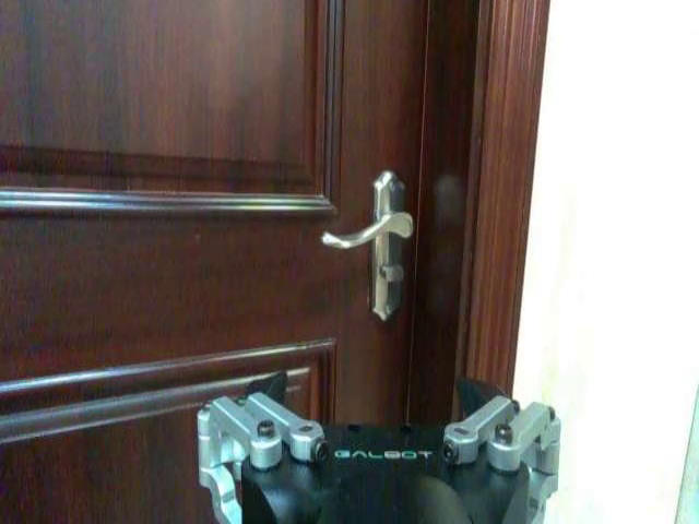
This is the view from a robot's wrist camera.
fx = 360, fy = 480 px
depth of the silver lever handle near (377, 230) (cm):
43.5
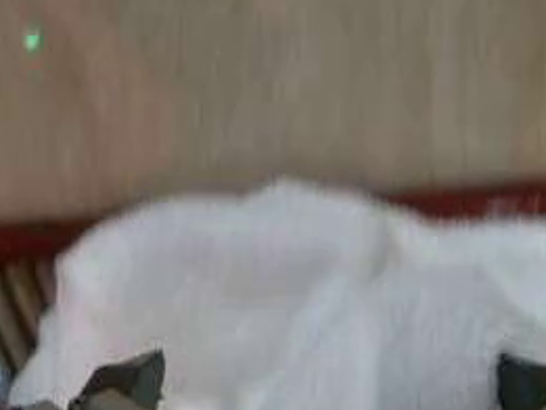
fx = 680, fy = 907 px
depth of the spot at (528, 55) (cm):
31.5
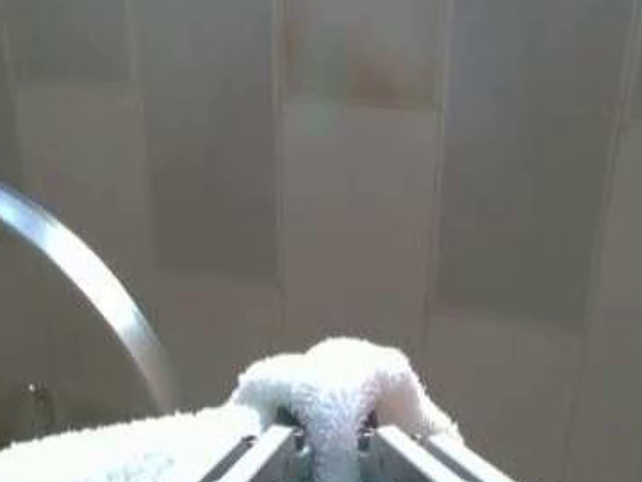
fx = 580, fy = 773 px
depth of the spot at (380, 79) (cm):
108.1
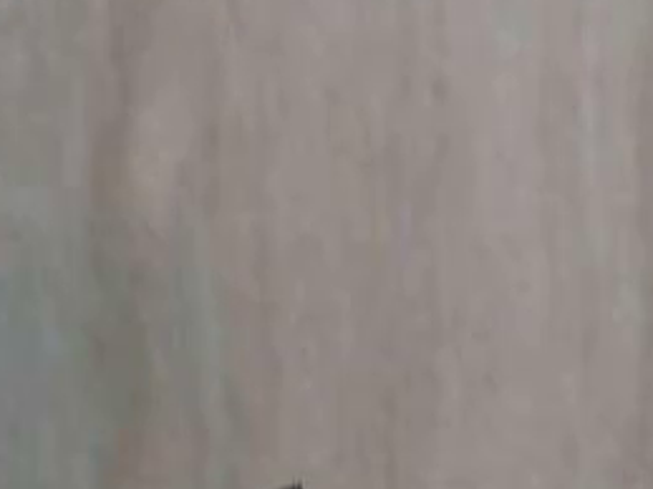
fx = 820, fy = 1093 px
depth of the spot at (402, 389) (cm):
49.6
